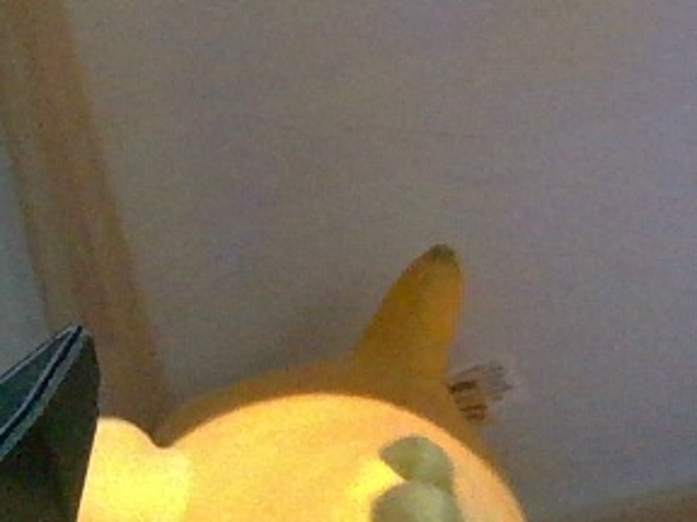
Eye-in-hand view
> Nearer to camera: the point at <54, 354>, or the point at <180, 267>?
the point at <54, 354>
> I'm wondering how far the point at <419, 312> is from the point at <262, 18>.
approx. 16.2 cm
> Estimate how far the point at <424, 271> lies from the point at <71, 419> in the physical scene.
approx. 33.9 cm
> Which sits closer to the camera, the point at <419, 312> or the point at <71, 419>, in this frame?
the point at <71, 419>
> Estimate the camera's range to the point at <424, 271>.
approx. 43.2 cm
